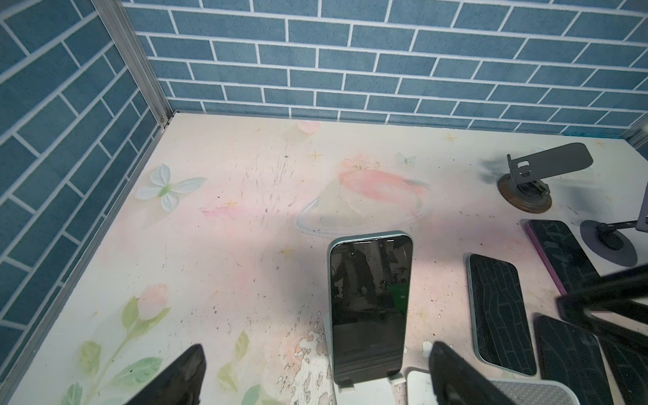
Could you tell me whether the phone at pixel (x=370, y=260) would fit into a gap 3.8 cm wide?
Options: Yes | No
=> No
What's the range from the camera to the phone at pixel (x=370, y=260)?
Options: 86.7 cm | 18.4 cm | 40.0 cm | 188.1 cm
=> 18.4 cm
